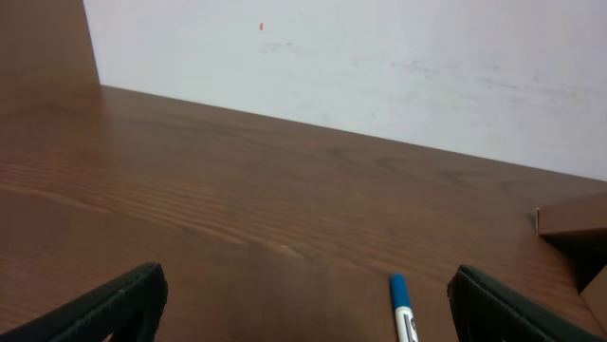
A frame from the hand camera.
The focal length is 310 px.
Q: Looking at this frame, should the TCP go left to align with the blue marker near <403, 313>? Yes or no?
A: no
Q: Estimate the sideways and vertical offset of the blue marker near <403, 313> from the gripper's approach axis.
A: right by 8.5 centimetres / down by 15.4 centimetres
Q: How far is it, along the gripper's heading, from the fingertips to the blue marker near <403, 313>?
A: 11.3 centimetres
